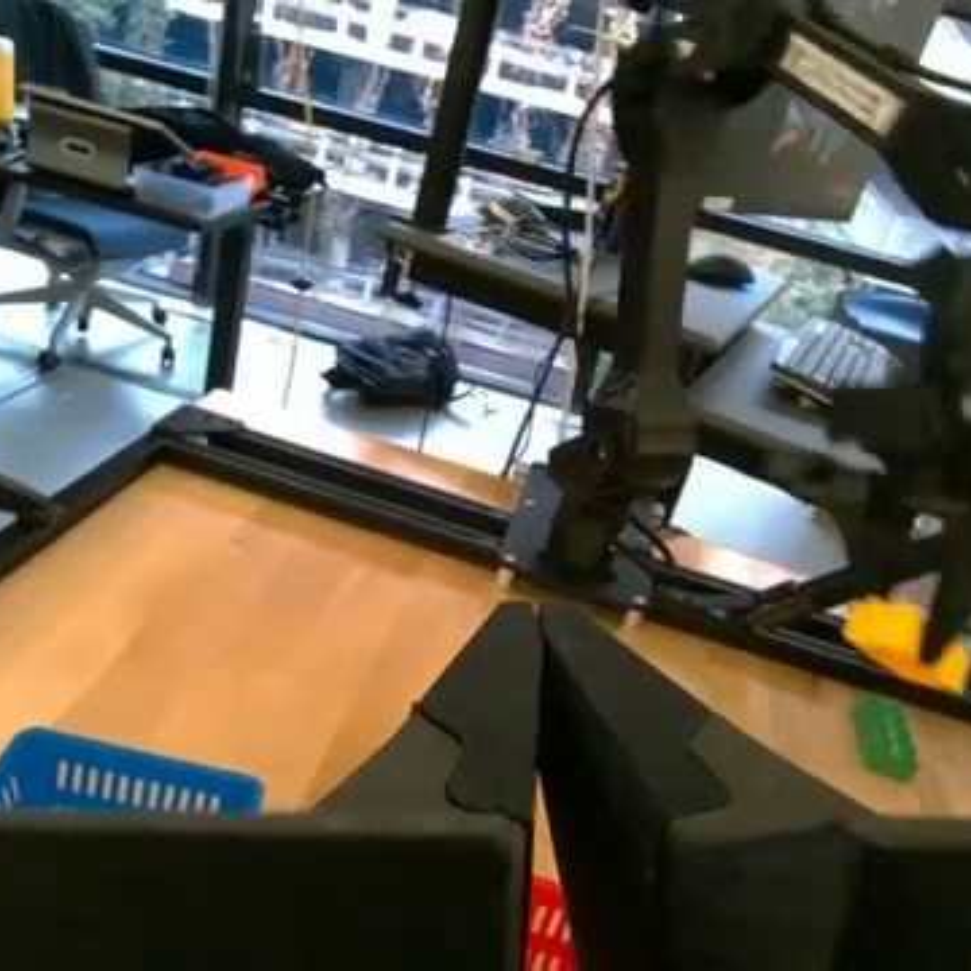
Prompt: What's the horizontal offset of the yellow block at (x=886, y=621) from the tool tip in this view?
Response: Right by 22.0 centimetres.

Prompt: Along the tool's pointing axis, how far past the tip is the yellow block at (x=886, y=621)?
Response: ~31.7 centimetres.

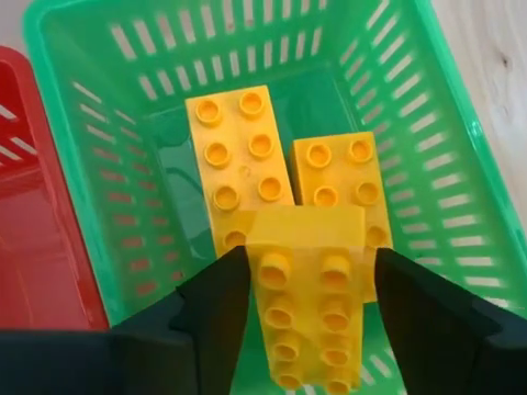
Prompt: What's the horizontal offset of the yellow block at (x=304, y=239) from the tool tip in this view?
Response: Left by 0.4 centimetres.

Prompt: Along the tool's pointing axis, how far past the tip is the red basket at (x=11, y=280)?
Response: ~2.4 centimetres.

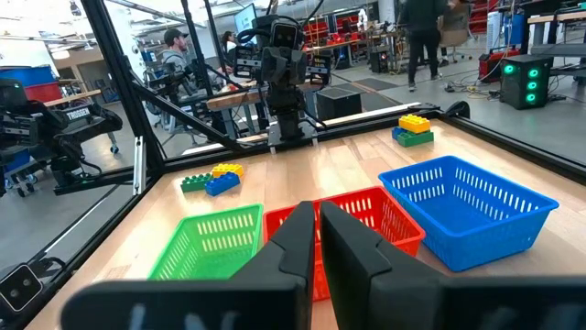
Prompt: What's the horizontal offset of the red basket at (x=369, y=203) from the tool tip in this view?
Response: Right by 8.7 centimetres.

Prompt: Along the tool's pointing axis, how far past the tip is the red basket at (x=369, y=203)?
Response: ~23.6 centimetres.

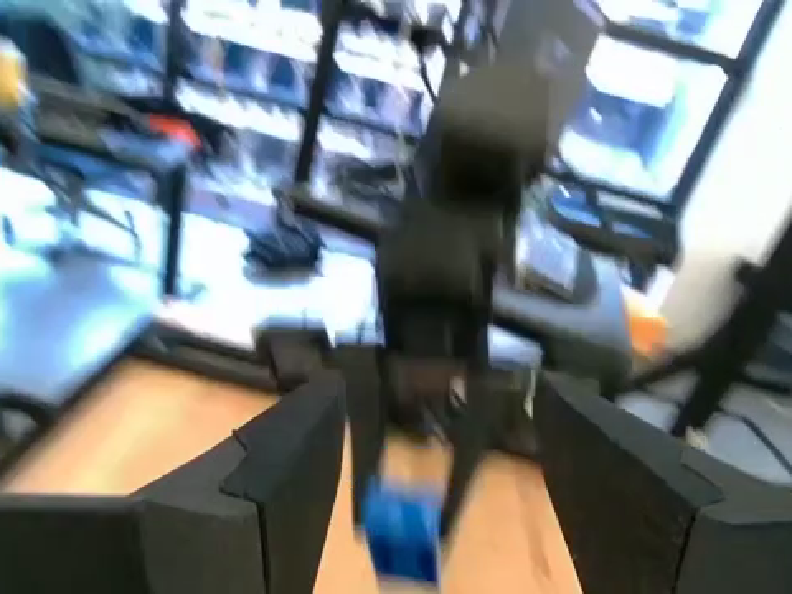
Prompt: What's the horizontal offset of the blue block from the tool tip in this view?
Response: Left by 0.7 centimetres.

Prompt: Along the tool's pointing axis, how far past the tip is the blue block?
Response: ~9.2 centimetres.

